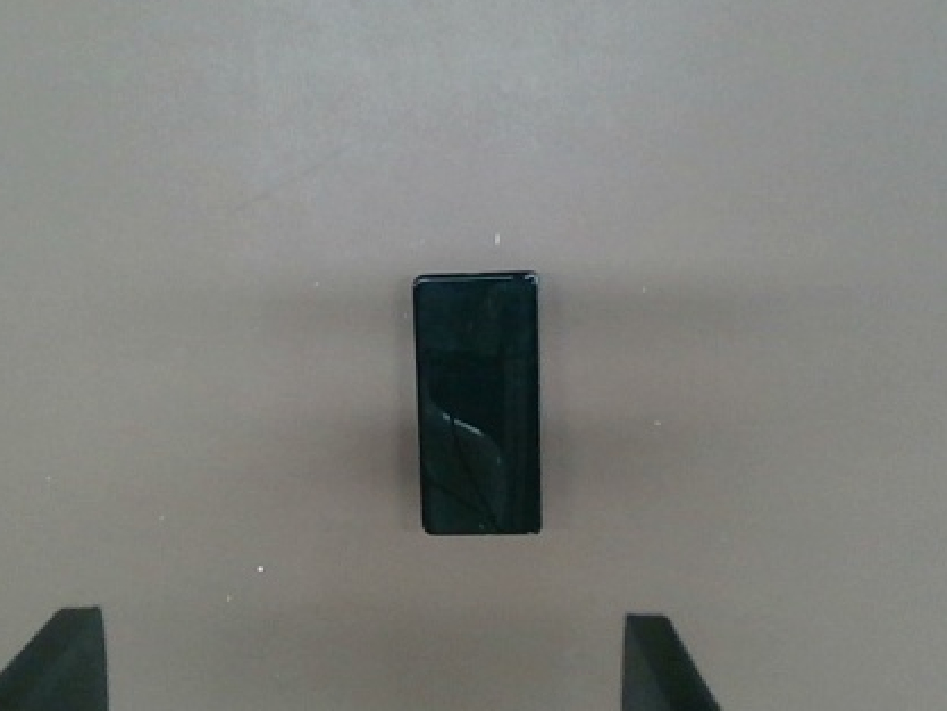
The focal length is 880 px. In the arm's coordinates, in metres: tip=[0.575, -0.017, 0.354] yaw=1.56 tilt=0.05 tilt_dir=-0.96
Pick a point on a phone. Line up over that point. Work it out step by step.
Phone: pixel (478, 321)
Where the gripper would land: (430, 330)
Gap right in the image: about 0.027 m
Gap up in the image: about 0.005 m
Image right, in the arm's axes = (cos(yaw), sin(yaw)) = (cos(1.56), sin(1.56)) = (0.011, 1.000)
Image up, in the arm's axes = (-sin(yaw), cos(yaw)) = (-1.000, 0.011)
Move = gap right * image right + gap up * image up = 0.027 * (0.011, 1.000) + 0.005 * (-1.000, 0.011) = (-0.005, 0.027) m
Target = tip + move = (0.575, -0.017) + (-0.005, 0.027) = (0.570, 0.010) m
Distance to move = sqrt((-0.005)^2 + 0.027^2) = 0.027 m
Lined up to begin with (within 0.02 m)? 0.027 >= 0.02, so no
